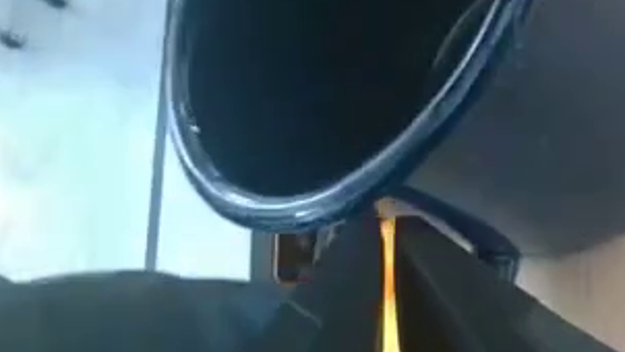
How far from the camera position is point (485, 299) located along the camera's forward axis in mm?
76

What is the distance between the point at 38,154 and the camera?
3.136 m

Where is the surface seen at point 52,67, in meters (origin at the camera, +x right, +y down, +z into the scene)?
(-1.247, -0.525, 3.254)

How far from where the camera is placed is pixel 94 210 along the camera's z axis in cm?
259.5

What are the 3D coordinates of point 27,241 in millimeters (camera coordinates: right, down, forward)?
(-1244, 283, 3003)

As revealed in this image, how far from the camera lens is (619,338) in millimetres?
154

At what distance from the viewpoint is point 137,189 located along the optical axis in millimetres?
2370

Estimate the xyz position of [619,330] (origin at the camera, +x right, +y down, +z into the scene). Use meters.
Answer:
(0.071, 0.035, 0.154)

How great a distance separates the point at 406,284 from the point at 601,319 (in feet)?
0.286

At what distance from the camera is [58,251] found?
2749 mm

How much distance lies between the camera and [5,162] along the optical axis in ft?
11.219

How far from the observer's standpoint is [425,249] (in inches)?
3.59

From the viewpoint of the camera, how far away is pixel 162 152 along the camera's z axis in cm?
230.5
